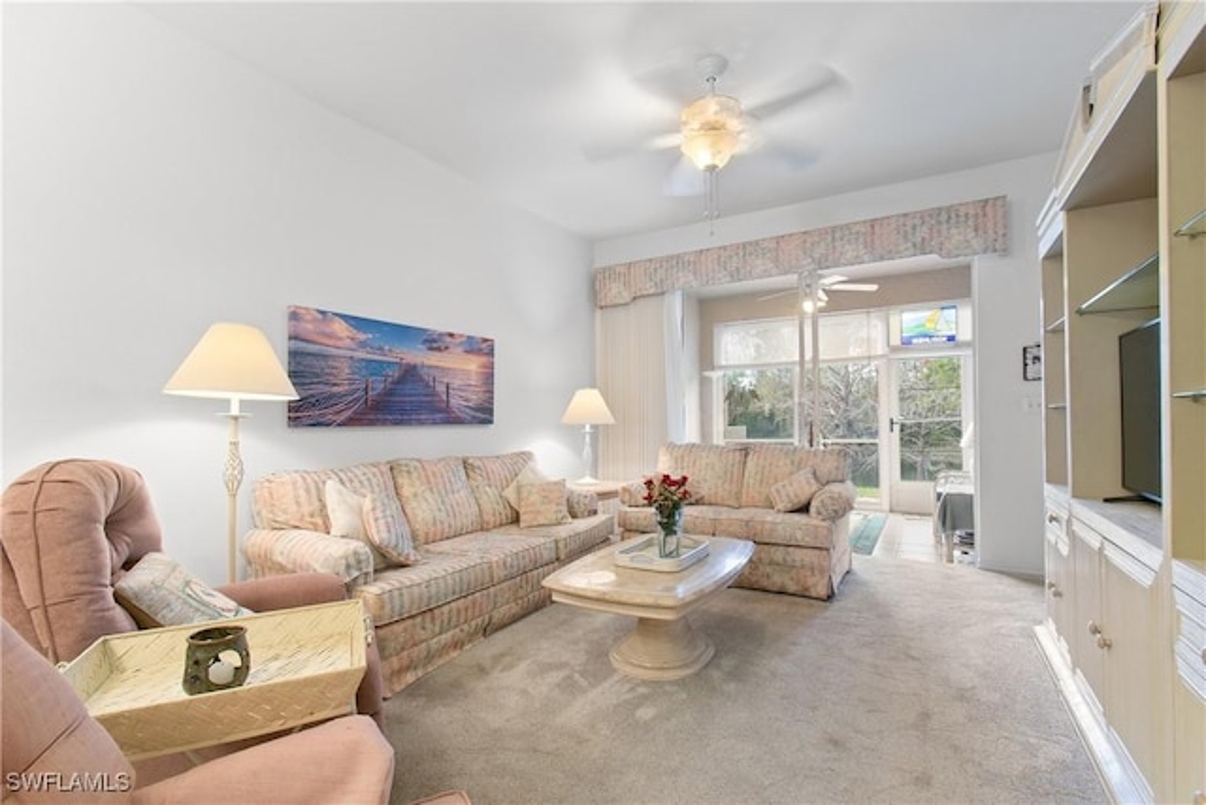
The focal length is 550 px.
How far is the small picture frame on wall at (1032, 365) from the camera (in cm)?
383.4
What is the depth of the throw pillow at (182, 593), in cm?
150.0
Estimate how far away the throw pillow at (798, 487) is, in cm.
375.0
